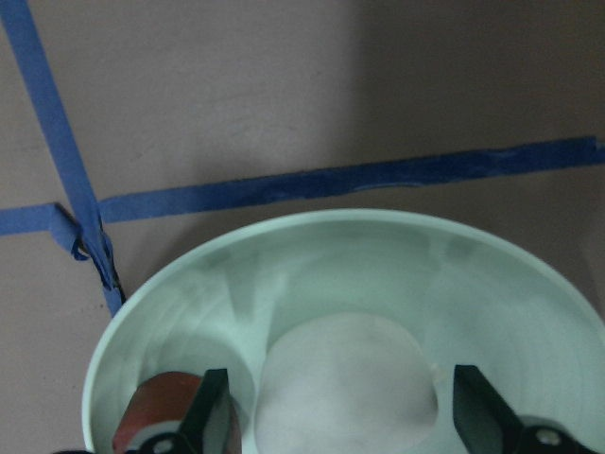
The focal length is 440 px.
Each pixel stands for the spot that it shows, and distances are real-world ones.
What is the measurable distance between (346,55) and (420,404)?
11.2cm

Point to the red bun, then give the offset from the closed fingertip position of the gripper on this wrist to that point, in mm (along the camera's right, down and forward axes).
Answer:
(156, 420), offset (-64, 9, -9)

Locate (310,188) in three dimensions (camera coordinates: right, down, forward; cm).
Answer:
(0.2, -1.4, 15.2)

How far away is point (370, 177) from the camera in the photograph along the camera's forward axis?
0.149 m

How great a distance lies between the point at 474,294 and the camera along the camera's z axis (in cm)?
15.6

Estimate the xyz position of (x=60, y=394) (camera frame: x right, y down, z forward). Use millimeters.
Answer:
(-107, 73, 192)

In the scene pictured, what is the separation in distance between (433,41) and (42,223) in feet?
0.486

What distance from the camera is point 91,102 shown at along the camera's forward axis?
0.142 metres

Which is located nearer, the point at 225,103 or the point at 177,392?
the point at 225,103

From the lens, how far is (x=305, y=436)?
0.135m

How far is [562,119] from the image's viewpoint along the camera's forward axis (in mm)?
141

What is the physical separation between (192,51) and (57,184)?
0.223 ft

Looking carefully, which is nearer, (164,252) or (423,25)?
(423,25)

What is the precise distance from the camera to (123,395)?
0.169 metres

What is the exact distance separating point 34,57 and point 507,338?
188 millimetres

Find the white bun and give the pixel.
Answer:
(345, 388)

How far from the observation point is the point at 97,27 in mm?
134

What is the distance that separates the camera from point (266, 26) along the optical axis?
0.434 feet
